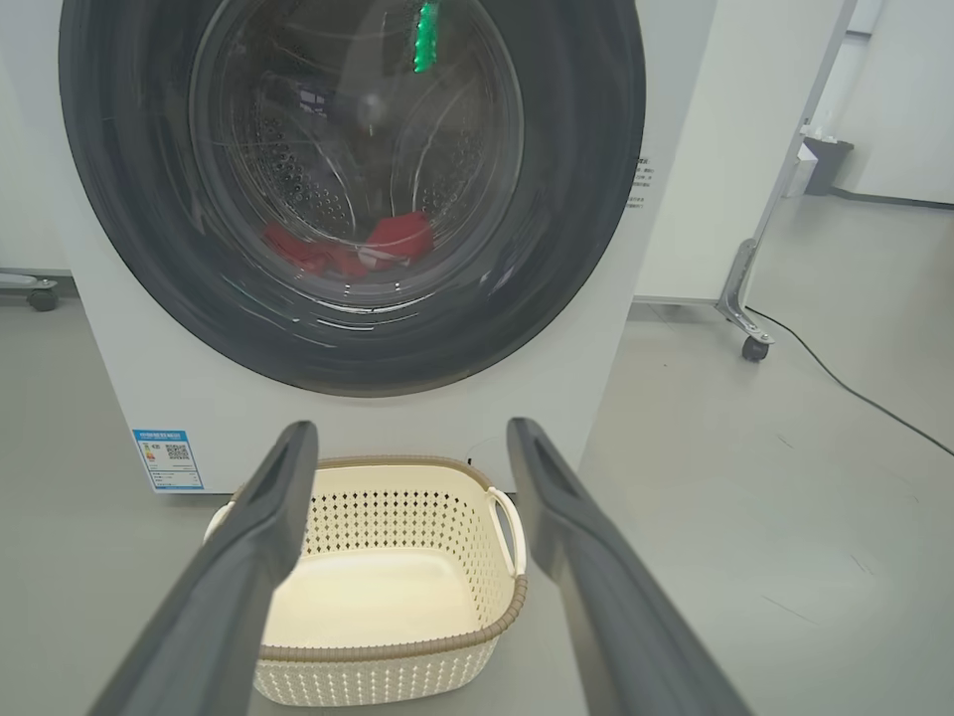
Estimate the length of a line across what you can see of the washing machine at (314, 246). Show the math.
Physical span: about 55.0 cm
Edges: (65, 246), (645, 246)
Span in the image = 645 - 65 = 580 px
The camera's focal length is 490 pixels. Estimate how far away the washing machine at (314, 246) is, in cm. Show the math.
Depth = focal length * physical span / span in the image = 490 * 55.0 / 580 = 46.5 cm
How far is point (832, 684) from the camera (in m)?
0.480
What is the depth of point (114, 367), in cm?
51.3
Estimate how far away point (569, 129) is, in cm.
38.7
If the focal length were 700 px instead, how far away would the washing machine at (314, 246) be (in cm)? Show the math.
Depth = focal length * physical span / span in the image = 700 * 55.0 / 580 = 66.4 cm
